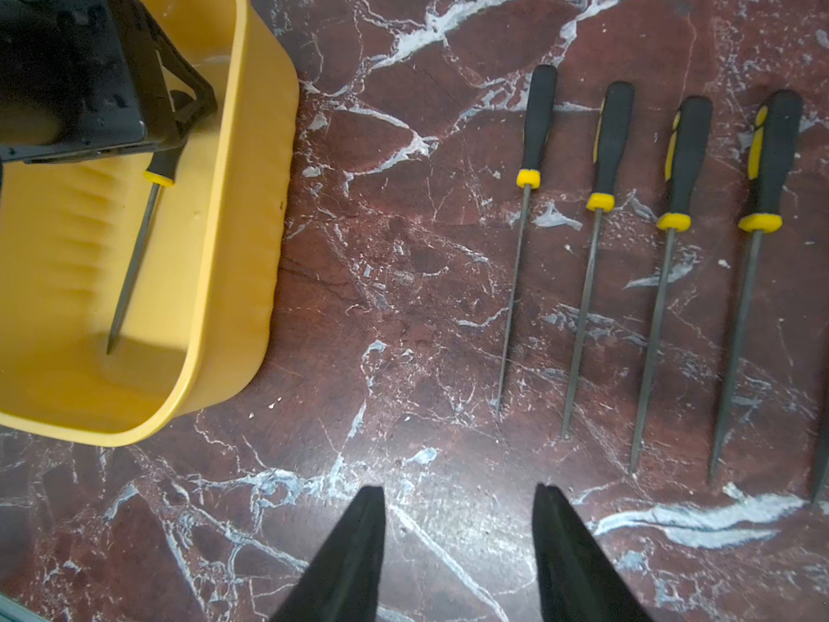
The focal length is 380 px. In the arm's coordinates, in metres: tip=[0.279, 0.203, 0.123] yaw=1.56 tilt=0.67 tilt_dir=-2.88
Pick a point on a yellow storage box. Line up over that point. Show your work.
Yellow storage box: pixel (44, 382)
Where the gripper would land: (502, 429)
Error right in the image ≈ -0.270 m
Error up in the image ≈ 0.020 m
Image right, in the arm's axes = (cos(yaw), sin(yaw)) = (cos(1.56), sin(1.56)) = (0.011, 1.000)
Image up, in the arm's axes = (-sin(yaw), cos(yaw)) = (-1.000, 0.011)
Move = error right · image right + error up · image up = -0.270 · (0.011, 1.000) + 0.020 · (-1.000, 0.011) = (-0.023, -0.270) m
Target = tip + move = (0.279, 0.203) + (-0.023, -0.270) = (0.256, -0.067) m
Length of the move = √((-0.023)² + (-0.270)²) = 0.271 m
Lined up to begin with (within 0.02 m)? 0.271 ≥ 0.02, so no
